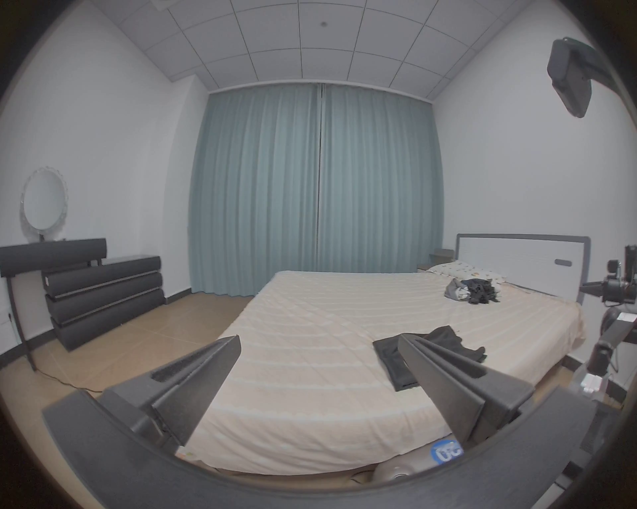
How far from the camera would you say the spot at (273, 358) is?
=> about 0.414 m
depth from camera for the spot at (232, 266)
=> about 1.966 m
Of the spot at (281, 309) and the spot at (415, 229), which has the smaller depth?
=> the spot at (281, 309)
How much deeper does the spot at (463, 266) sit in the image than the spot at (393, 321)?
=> about 0.787 m
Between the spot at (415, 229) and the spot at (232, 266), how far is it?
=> about 2.316 m
